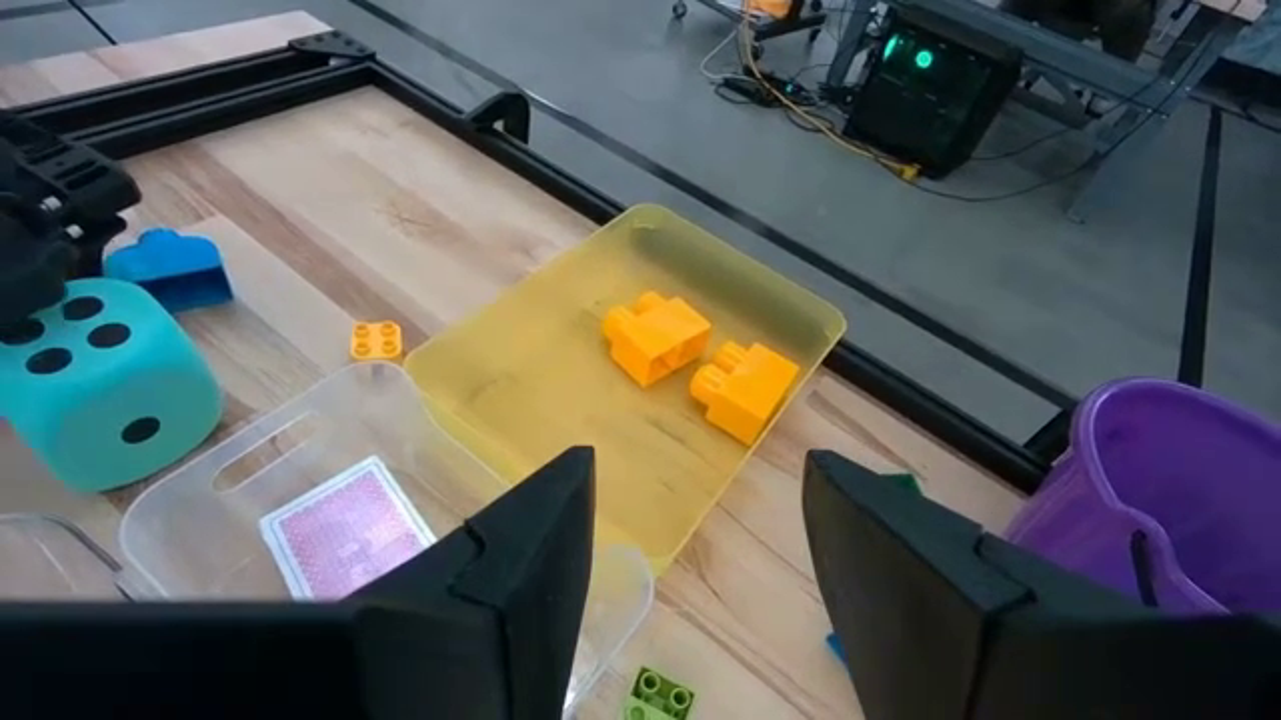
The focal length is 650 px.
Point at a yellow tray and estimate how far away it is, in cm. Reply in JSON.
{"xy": [527, 389], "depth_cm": 45.3}
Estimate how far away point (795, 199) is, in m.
2.392
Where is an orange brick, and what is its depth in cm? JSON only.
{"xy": [741, 383], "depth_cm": 45.0}
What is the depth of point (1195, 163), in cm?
341.0
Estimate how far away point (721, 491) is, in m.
0.402
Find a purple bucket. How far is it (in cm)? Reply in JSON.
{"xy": [1167, 473], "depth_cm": 39.8}
